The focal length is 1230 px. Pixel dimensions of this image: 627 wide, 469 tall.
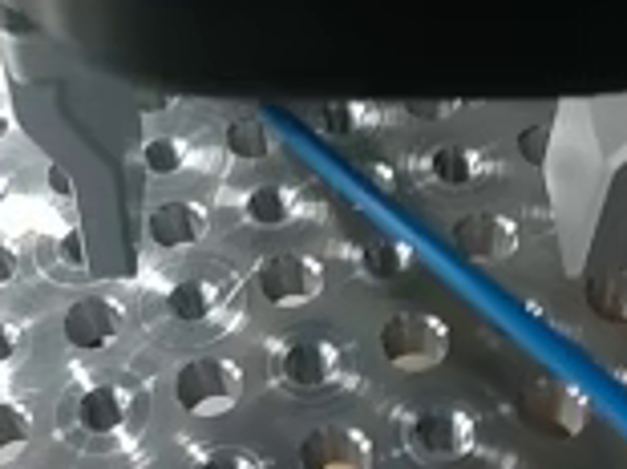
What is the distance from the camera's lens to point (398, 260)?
17.7cm

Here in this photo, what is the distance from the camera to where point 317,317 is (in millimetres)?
170

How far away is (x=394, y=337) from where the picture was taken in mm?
171

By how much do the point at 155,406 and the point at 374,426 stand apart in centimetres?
2.9

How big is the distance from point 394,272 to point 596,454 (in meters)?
0.038

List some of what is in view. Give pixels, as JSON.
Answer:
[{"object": "blue cable", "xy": [552, 337]}]

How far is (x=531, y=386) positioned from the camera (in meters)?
0.162

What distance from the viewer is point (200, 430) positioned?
16.1 centimetres

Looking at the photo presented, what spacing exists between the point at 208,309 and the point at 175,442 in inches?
0.84

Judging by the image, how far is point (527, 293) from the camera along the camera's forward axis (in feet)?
0.558

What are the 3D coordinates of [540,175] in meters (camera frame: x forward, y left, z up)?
(0.183, -0.033, 0.009)

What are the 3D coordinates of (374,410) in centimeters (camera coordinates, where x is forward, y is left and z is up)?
(16.1, -0.8, -2.3)

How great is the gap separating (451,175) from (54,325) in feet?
0.206

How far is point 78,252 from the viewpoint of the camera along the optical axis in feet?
0.595

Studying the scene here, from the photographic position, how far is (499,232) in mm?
178
